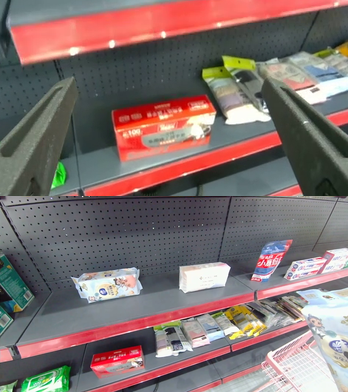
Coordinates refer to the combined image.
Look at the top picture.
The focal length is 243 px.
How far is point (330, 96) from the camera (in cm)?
76.1
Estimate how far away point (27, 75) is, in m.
0.671
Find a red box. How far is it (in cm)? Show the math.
Location: (162, 130)
Edge pixels: (115, 136), (214, 118)
Span in pixels = √((214 - 115)² + (136 - 118)²) = 101 px
True span ≈ 23.4 cm
Depth = focal length × true span / span in pixels = 243 × 23.4 / 101 = 56.3 cm
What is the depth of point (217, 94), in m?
0.749
